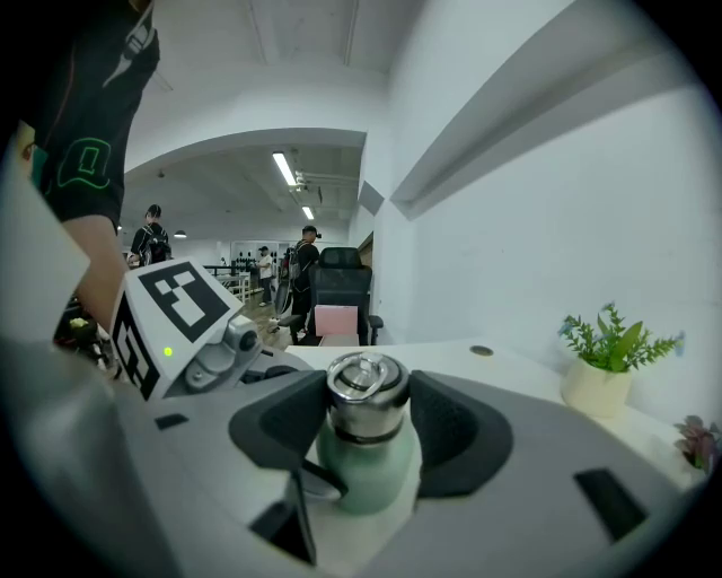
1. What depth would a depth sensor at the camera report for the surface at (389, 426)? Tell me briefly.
6.7 cm or so.
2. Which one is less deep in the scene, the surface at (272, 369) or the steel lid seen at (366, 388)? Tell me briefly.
Closer: the steel lid seen at (366, 388)
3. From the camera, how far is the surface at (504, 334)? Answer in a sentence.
It's roughly 42.4 cm from the lens.
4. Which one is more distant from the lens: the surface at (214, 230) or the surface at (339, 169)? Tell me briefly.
Looks like the surface at (214, 230).
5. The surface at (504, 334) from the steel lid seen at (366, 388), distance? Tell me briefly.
About 56.0 cm.
